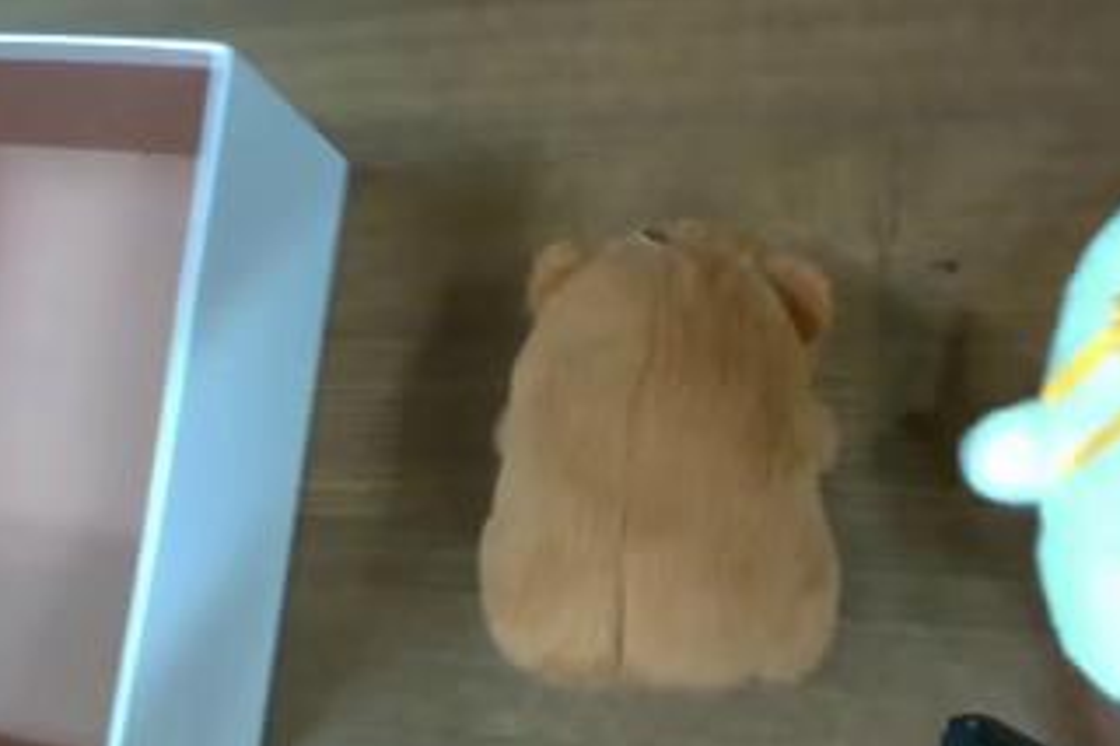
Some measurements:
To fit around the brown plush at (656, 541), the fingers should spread 7.3 centimetres.
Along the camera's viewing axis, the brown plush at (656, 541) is 22.5 centimetres out.
